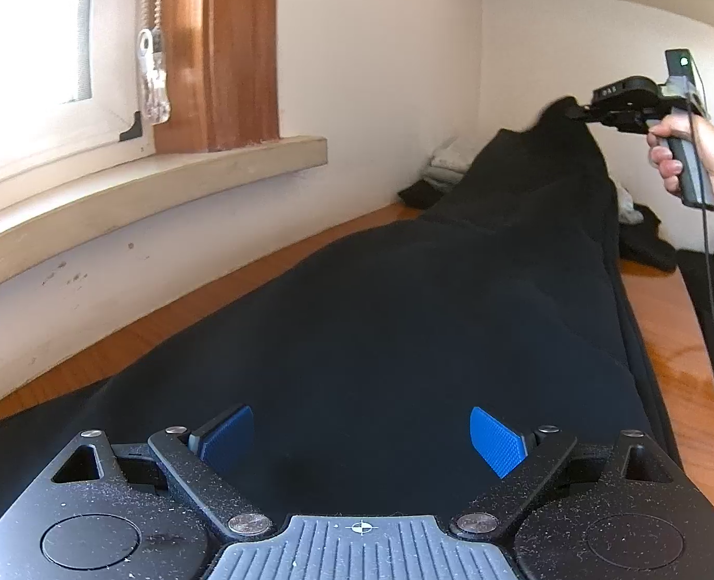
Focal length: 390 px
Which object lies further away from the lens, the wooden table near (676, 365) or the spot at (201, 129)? The spot at (201, 129).
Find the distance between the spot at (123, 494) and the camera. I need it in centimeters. 5.9 cm.
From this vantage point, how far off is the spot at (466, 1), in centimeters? 56.8 cm.
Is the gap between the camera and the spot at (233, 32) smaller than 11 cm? Nope.
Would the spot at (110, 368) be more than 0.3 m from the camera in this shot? Nope.
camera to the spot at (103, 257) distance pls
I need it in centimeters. 24.0 cm.
